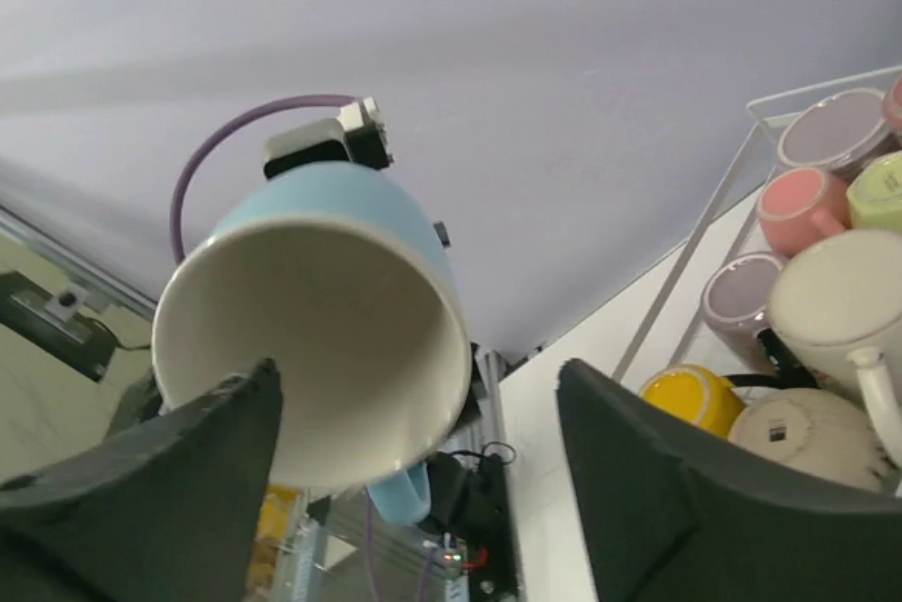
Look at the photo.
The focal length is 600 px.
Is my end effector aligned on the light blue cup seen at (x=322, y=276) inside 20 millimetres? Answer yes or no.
No
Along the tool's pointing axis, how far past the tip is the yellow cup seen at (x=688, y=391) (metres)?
Roughly 0.166 metres
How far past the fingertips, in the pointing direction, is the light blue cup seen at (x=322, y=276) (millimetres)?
Roughly 56 millimetres
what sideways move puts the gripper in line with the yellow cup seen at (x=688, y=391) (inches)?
Right: 8.4 inches
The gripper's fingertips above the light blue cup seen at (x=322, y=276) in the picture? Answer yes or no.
No
